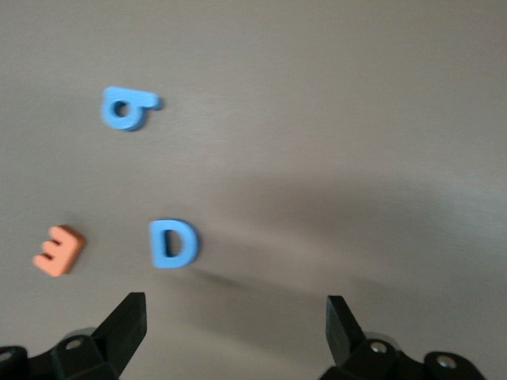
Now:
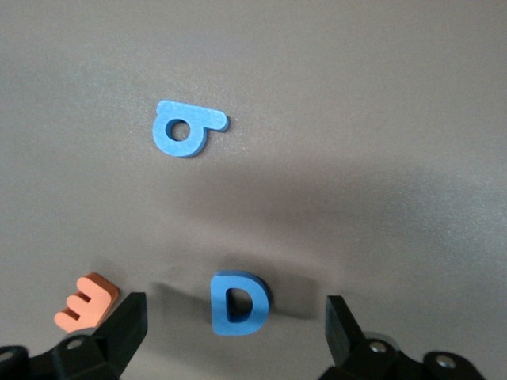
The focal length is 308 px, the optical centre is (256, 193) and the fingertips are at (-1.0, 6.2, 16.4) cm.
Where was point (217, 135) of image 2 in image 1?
[153, 112]
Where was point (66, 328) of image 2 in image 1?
[45, 267]
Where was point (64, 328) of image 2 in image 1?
[43, 267]
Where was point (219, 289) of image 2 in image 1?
[156, 230]
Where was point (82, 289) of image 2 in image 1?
[55, 236]
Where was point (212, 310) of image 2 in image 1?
[151, 246]
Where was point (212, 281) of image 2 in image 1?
[150, 224]
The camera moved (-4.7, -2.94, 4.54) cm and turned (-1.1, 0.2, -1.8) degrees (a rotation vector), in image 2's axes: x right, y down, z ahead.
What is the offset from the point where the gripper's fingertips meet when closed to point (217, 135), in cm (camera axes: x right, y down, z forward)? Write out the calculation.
Same point in image 1: (153, 112)
Lens distortion: small
Corrected for the turn = (153, 112) rotated by (1.1, -0.2, 1.8) degrees = (154, 102)
Parallax in x = 154 - 217 = -63 px
Pixels from centre = 154 - 256 = -102 px
Depth = (focal length × move right - pixels from centre × move ahead) / parallax = (308 × (-4.7) - (-102) × 4.54) / (-63) = (-1447.6 - (-463.08)) / (-63) = -984.52 / (-63) = 15.6 cm
Right of the camera = (x - centre x) × depth / focal length = (217 - 256) × 15.6 / 308 = -2.0 cm
Down from the camera = (y - centre y) × depth / focal length = (135 - 193) × 15.6 / 308 = -2.9 cm
Offset = (right, down, depth) - fingertips = (-2.0, -2.9, 15.6) - (-1.0, 6.2, 16.4) = (-1.0, -9.1, -0.8) cm
Would closing now pinch that exact spot? no
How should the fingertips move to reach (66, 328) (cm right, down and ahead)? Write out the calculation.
Same point in image 1: (45, 267)
Lens distortion: small
Corrected for the turn = (45, 267) rotated by (1.1, -0.2, 1.8) degrees = (42, 254)
Parallax in y = 254 - 328 = -74 px
Pixels from centre = 254 - 193 = 61 px
Depth = (focal length × move down - pixels from centre × move ahead) / parallax = (308 × (-2.94) - 61 × 4.54) / (-74) = (-905.52 - 276.94) / (-74) = -1182.46 / (-74) = 16.0 cm
Right of the camera = (x - centre x) × depth / focal length = (66 - 256) × 16.0 / 308 = -9.9 cm
Down from the camera = (y - centre y) × depth / focal length = (328 - 193) × 16.0 / 308 = 7.0 cm
Offset = (right, down, depth) - fingertips = (-9.9, 7.0, 16.0) - (-1.0, 6.2, 16.4) = (-8.9, 0.8, -0.4) cm
Would closing now pinch that exact spot? no
